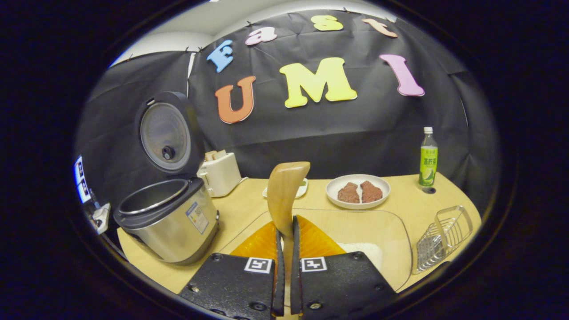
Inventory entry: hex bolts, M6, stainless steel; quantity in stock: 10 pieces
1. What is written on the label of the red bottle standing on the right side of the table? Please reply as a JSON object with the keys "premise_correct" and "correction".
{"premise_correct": false, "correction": "The bottle on the right side of the table is green, not red."}
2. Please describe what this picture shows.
A gripper holds a wooden utensil above a table with an open cooker, a plate of brown food, a bottle and a wire basket, in front of a black backdrop decorated with colourful letters.
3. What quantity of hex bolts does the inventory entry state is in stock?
10 pieces
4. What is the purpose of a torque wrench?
A torque wrench is used to tighten a fastener to a specified torque.
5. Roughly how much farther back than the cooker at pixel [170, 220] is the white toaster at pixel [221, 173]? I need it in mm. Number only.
372
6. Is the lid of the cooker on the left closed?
No, the lid of the cooker is standing open.
